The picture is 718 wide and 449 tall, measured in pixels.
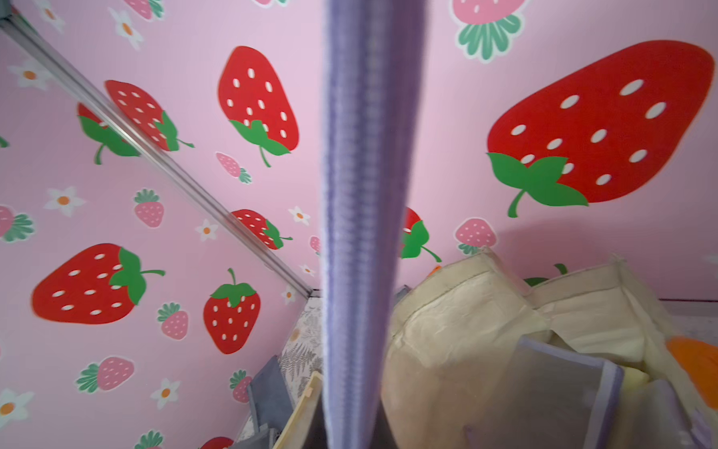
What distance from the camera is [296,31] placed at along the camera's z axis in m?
0.338

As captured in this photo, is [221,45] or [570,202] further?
[221,45]

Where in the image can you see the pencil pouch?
[359, 192]

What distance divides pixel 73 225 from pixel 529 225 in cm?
90.3

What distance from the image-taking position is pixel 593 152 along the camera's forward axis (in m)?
0.307

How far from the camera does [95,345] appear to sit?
57.3 centimetres

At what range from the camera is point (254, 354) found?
822mm

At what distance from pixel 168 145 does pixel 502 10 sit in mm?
742

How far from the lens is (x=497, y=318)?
1.260ft

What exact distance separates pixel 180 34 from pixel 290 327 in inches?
31.38

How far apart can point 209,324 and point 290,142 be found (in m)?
0.560

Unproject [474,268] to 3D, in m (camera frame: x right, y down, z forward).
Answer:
(0.136, 0.048, 0.327)

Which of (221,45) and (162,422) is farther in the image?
(162,422)

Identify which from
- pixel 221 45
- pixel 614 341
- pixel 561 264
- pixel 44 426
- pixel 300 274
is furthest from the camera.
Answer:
pixel 300 274

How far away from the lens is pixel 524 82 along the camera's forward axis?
28.5 cm

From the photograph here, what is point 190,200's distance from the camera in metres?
0.747

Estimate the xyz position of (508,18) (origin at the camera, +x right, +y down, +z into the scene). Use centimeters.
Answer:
(13.9, -18.0, 25.4)

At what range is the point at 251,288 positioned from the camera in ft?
2.771
